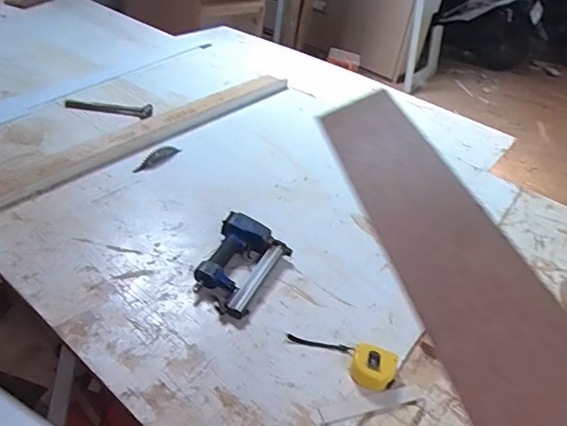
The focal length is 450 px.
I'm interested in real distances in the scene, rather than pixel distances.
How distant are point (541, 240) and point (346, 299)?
2.019 ft

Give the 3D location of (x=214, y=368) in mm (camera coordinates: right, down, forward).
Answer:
(-122, 274, 794)

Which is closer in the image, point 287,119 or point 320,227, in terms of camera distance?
point 320,227

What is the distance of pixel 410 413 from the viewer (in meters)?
0.786

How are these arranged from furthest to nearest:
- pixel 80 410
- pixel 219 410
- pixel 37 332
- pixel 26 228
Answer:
pixel 37 332, pixel 80 410, pixel 26 228, pixel 219 410

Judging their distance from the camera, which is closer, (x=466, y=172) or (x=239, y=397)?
(x=239, y=397)

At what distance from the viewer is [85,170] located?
3.962 feet

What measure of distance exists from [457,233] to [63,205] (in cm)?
98.2

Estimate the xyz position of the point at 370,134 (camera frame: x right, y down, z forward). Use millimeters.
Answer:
(104, -95, 561)

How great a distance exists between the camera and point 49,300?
2.845 feet

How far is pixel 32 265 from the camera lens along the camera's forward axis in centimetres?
93.3

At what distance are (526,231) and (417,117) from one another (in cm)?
57.9

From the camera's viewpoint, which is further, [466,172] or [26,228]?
[466,172]

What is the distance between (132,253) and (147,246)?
0.123 ft

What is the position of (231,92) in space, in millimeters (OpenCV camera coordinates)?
(-184, -427, 1603)

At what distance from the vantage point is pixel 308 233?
1.121 metres

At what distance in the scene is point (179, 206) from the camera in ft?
3.714

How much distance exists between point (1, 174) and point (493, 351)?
1329 millimetres

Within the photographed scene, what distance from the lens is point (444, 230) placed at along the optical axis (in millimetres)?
434

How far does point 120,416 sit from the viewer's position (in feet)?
4.099

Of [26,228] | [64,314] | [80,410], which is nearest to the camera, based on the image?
[64,314]

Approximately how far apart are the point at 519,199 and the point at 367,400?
0.860 meters

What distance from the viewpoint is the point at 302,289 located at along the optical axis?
3.173 feet
